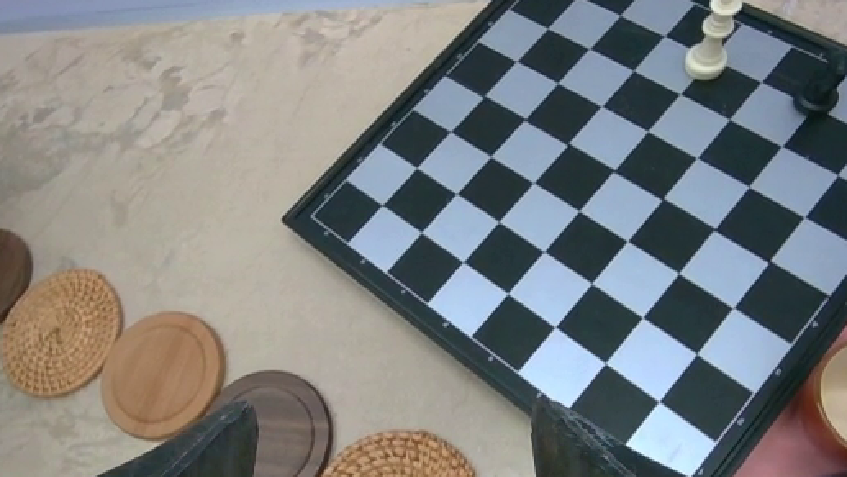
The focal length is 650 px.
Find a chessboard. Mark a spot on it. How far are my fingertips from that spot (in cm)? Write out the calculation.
Where the fingertips would meet: pixel (390, 415), depth ~ 14.9 cm
Chessboard: pixel (631, 197), depth ~ 40.0 cm
Ahead = object depth - fingertip depth = 40.0 - 14.9 = 25.1 cm
Right of the fingertips ~ 14.8 cm
Down from the fingertips ~ -10.5 cm
Total distance = sqrt(ahead**2 + right**2 + down**2) = sqrt(25.1**2 + 14.8**2 + (-10.5)**2) = 31.0 cm
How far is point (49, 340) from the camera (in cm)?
46.7
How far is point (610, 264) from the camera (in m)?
0.388
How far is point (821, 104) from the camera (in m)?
0.388
